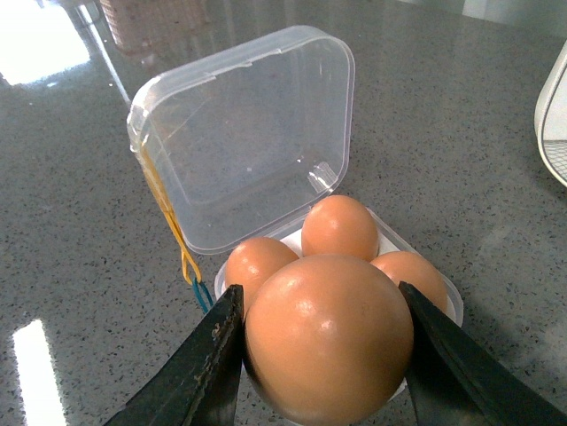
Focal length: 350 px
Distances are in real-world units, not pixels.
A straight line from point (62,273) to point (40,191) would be 0.121 metres long.
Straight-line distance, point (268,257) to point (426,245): 0.119 metres.
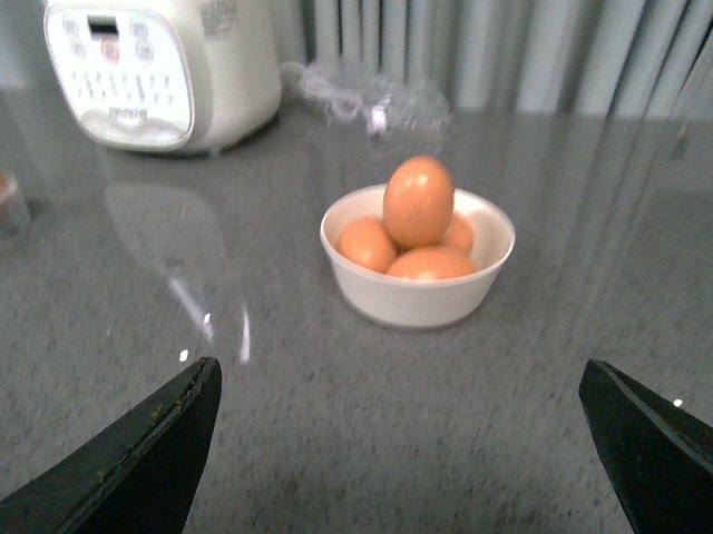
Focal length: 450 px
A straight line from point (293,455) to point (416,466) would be 0.056 metres long.
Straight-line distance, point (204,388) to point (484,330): 0.208 metres.
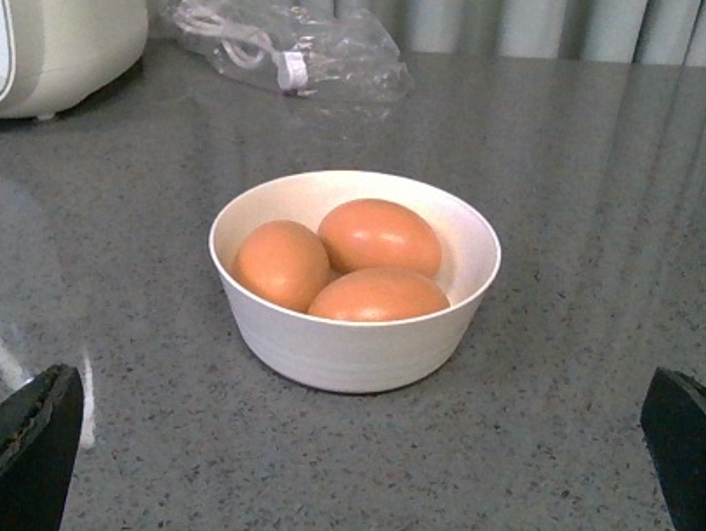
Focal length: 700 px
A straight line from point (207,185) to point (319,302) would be 0.181 metres long.
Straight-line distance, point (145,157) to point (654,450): 0.400 metres.
